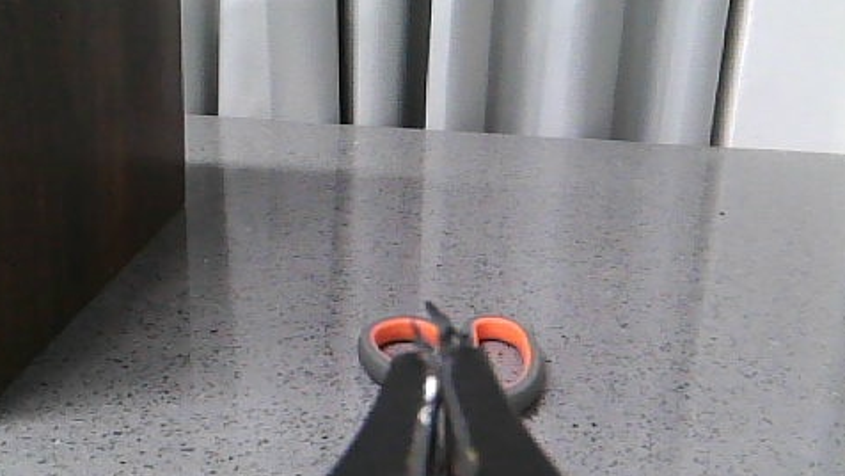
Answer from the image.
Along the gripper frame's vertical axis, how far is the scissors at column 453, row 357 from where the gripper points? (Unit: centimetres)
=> 1.0 centimeters up
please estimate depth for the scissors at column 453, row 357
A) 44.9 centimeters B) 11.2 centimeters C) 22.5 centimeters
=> B
